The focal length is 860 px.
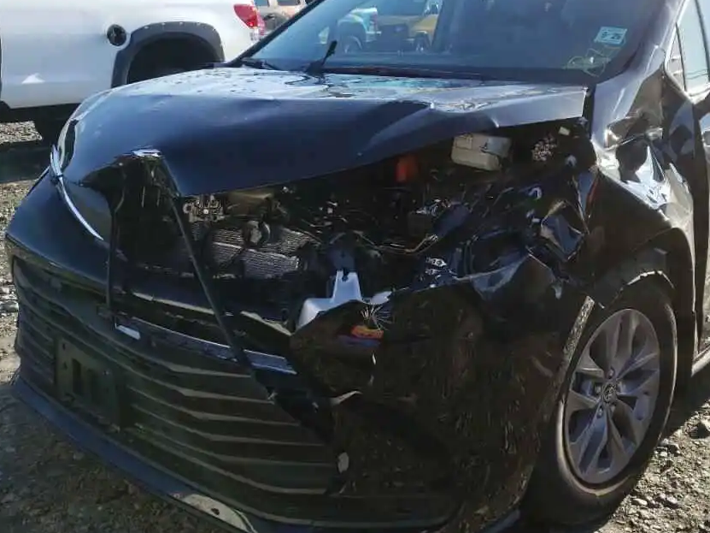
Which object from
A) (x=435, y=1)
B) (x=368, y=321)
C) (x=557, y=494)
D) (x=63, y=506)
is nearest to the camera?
(x=368, y=321)

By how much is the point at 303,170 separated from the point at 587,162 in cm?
75

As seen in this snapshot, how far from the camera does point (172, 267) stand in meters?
2.31

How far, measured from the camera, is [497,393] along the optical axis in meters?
2.00

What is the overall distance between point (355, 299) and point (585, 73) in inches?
45.4

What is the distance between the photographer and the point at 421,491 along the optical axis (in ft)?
6.66

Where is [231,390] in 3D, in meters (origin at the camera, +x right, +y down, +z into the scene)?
(-0.28, 0.29, 2.05)

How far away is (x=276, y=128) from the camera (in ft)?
6.97

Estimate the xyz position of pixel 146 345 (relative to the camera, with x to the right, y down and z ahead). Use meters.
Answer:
(-0.52, 0.19, 2.22)

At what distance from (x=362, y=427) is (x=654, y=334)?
1114 millimetres

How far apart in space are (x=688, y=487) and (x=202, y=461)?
1581mm

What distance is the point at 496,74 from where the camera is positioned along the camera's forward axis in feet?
8.95

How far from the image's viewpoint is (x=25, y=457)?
10.2 feet

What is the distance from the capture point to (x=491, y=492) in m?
2.05

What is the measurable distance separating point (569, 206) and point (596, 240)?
14cm

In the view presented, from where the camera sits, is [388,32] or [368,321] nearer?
[368,321]

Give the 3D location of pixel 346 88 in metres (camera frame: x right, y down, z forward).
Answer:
(-0.03, -0.53, 2.56)

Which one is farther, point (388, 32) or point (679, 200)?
point (388, 32)

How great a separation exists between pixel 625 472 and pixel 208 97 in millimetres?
1676

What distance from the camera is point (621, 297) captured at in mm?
2348

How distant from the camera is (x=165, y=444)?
7.47ft

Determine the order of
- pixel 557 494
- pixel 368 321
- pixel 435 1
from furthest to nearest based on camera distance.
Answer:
pixel 435 1 → pixel 557 494 → pixel 368 321

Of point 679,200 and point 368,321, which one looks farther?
point 679,200
